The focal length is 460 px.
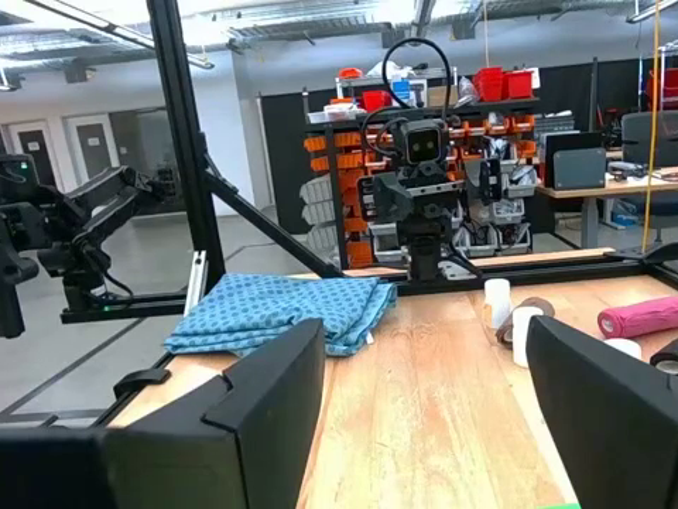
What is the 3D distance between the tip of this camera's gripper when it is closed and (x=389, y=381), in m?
0.410

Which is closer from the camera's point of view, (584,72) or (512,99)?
(512,99)

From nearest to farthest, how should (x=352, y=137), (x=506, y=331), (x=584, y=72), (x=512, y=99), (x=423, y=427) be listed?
(x=423, y=427) < (x=506, y=331) < (x=512, y=99) < (x=352, y=137) < (x=584, y=72)

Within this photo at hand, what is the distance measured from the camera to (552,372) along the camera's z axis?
0.289 feet

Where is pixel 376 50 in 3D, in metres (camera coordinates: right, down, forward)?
(0.430, -2.291, 5.103)

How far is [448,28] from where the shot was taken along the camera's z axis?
15.689ft

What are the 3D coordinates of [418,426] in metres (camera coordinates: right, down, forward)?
(0.073, 0.156, 0.408)

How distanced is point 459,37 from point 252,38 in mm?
2250

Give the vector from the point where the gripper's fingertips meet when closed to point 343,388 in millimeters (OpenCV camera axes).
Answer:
(-14, 126, 388)

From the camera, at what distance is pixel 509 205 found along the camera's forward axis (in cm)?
228.4

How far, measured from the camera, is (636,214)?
3150mm

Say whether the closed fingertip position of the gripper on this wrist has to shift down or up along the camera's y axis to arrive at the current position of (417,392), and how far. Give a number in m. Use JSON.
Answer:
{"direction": "down", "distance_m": 0.124}

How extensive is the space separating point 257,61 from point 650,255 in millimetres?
5226

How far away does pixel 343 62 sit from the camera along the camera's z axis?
514.9 centimetres

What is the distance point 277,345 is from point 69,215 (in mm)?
797

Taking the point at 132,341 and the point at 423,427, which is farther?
the point at 132,341

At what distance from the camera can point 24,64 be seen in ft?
16.614

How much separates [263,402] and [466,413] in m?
0.393

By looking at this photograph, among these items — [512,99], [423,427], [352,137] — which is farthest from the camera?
[352,137]

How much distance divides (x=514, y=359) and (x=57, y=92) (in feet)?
19.865

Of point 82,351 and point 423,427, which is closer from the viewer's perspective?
point 423,427

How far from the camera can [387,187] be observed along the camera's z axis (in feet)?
1.772

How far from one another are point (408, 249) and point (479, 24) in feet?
15.819

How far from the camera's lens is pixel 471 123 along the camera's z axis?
224.1 cm

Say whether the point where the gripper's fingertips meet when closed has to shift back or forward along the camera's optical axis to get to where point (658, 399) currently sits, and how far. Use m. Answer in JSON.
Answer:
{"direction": "back", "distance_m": 0.047}

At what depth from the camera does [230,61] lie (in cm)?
524.5

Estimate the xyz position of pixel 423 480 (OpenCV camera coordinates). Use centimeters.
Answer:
(6.5, 17.3, 34.2)
